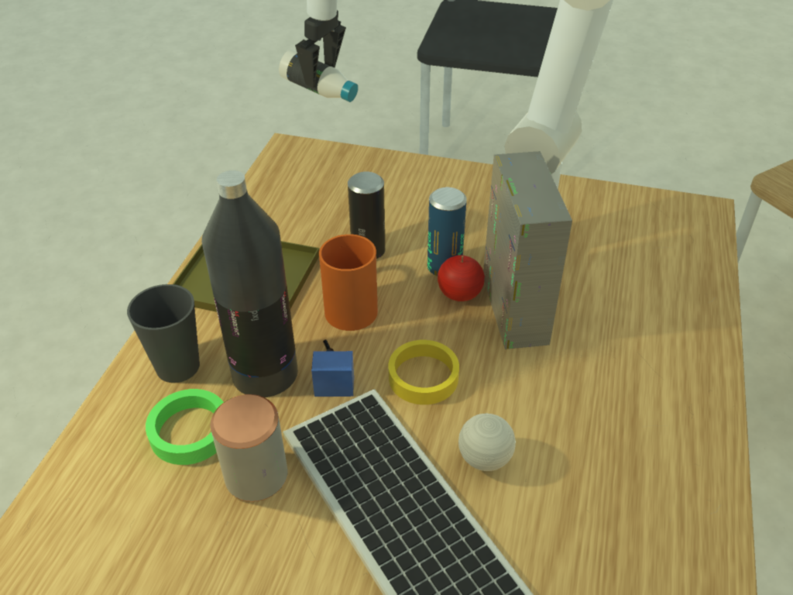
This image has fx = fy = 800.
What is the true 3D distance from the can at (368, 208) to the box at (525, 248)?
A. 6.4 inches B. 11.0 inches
B
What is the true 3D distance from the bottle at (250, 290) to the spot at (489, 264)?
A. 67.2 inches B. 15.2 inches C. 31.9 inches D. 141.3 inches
B
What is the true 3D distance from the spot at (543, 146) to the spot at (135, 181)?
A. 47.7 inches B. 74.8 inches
B
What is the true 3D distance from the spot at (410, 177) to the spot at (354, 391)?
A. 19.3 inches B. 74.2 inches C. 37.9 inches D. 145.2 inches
A
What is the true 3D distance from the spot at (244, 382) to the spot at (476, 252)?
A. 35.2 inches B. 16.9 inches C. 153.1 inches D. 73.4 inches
B
